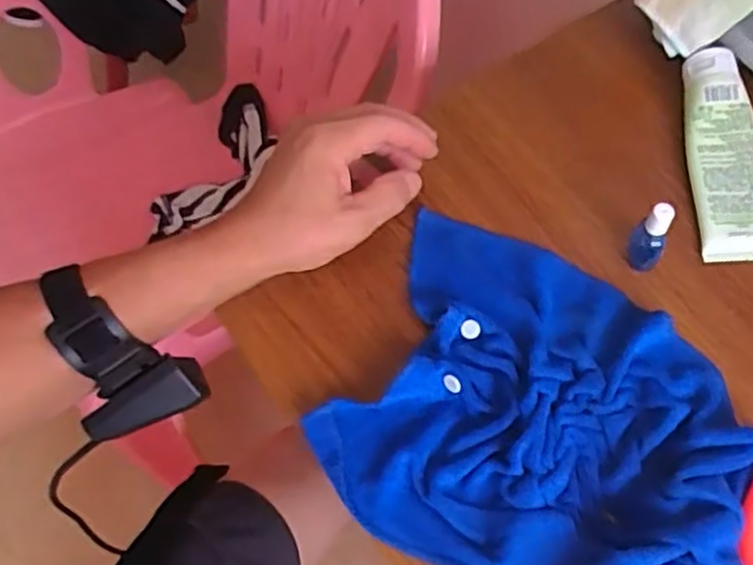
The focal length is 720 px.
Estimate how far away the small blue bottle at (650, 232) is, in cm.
45.8
